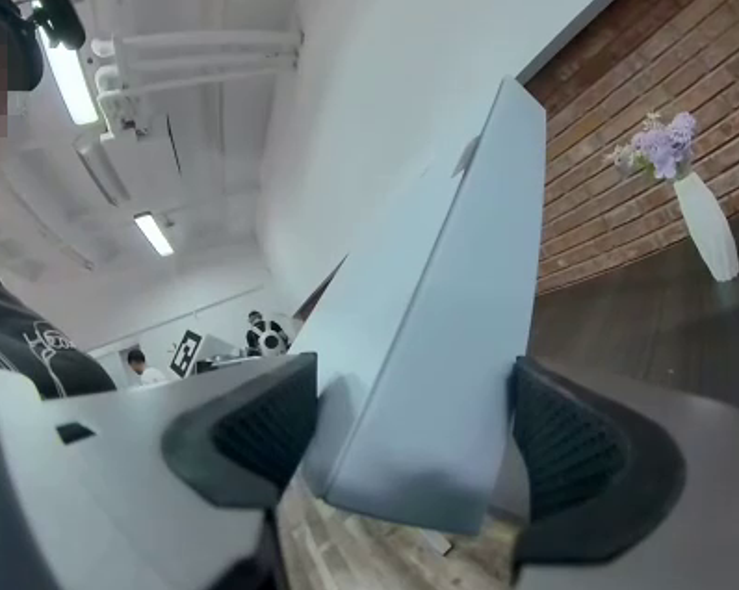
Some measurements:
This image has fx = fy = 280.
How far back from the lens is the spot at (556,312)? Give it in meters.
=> Estimated at 0.748 m.
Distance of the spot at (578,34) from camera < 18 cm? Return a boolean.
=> false
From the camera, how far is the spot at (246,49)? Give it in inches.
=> That's 50.7 in.
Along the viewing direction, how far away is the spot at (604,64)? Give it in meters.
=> Close to 0.435 m.
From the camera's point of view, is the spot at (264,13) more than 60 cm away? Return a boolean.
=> true
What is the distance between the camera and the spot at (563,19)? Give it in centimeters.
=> Its depth is about 37.7 cm.
